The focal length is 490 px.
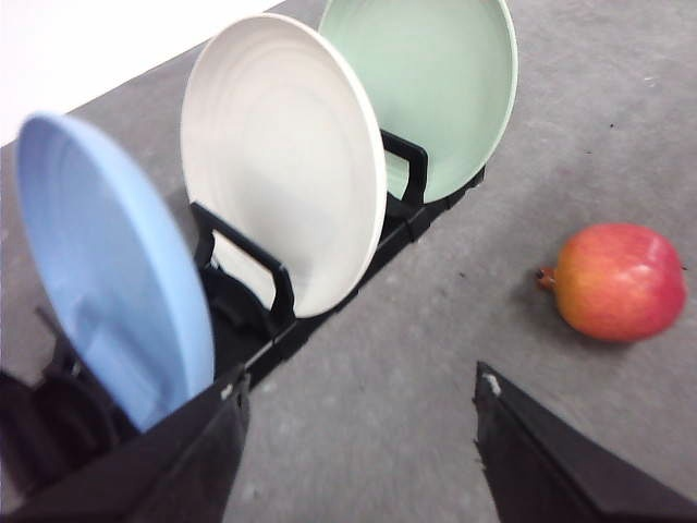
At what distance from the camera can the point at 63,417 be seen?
323 millimetres

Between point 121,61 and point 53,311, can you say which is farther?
point 121,61

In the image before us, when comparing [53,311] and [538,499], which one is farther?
[53,311]

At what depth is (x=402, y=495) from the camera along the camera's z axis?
30.0 centimetres

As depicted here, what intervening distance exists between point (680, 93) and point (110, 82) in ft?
2.228

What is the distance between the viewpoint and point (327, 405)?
343 mm

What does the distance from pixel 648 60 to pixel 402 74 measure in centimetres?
34.0

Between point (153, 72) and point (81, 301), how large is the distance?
433mm

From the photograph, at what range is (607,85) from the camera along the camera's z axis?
0.558 m

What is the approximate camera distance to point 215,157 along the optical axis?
400 mm

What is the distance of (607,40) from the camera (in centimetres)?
61.9

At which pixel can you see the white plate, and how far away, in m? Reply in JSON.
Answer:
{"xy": [278, 163], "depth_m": 0.371}

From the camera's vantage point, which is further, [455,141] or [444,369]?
[455,141]

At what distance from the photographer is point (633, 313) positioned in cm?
30.6

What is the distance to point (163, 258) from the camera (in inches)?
8.46

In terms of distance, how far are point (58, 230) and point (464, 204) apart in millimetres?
329

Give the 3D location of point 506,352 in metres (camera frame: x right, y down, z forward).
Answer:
(0.104, 0.066, 0.356)

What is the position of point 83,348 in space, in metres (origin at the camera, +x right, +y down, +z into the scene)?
(-0.198, 0.062, 0.353)
